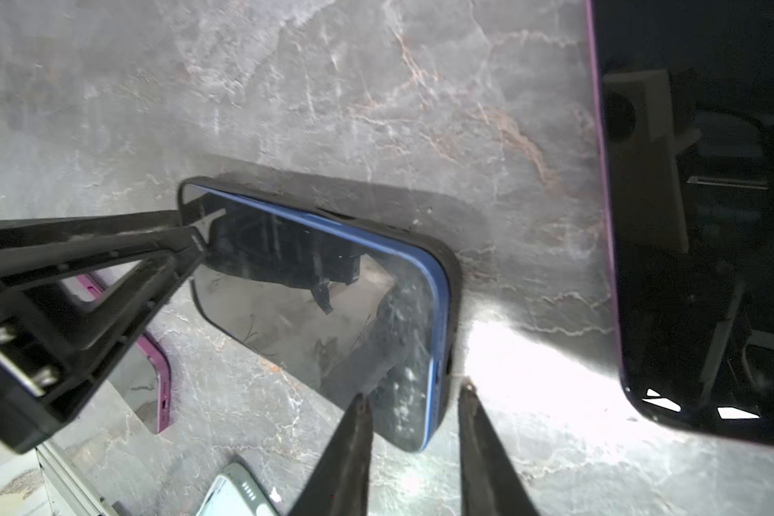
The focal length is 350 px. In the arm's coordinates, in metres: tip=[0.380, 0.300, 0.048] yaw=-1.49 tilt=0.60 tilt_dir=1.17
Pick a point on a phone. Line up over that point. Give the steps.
Phone: at (329, 290)
Where the gripper would land: (440, 373)
Gap right in the image ≈ -0.046 m
Gap up in the image ≈ 0.017 m
Image right, in the arm's axes = (cos(yaw), sin(yaw)) = (cos(-1.49), sin(-1.49)) = (0.081, -0.997)
Image up, in the arm's axes = (-sin(yaw), cos(yaw)) = (0.997, 0.081)
Move = gap right · image right + gap up · image up = -0.046 · (0.081, -0.997) + 0.017 · (0.997, 0.081) = (0.013, 0.047) m
New position = tip + move = (0.380, 0.300) + (0.013, 0.047) = (0.393, 0.347) m
Length of the move = √(0.013² + 0.047²) = 0.049 m
Lined up before the move (within 0.02 m)? 0.049 ≥ 0.02, so no
